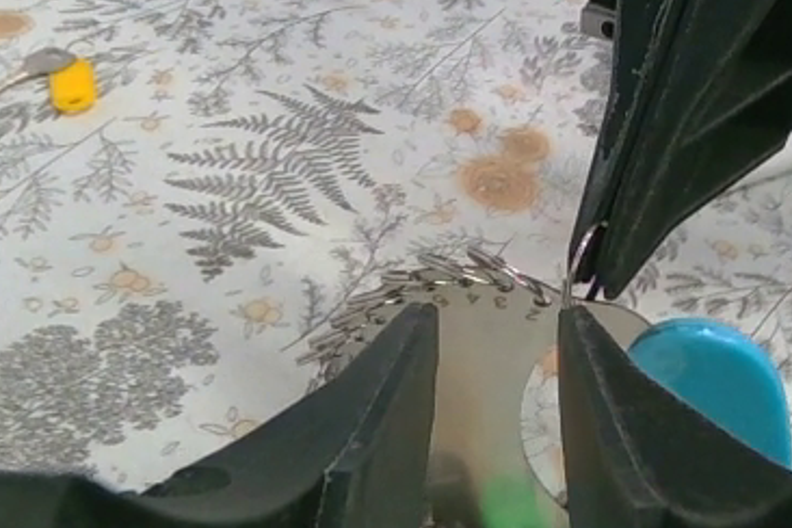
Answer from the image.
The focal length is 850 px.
Query: how far is the key near (48, 59) in front of gripper along the direction its pointing
Result: 11 inches
Query: does the tool need to go right to center on the key near (48, 59)
Result: no
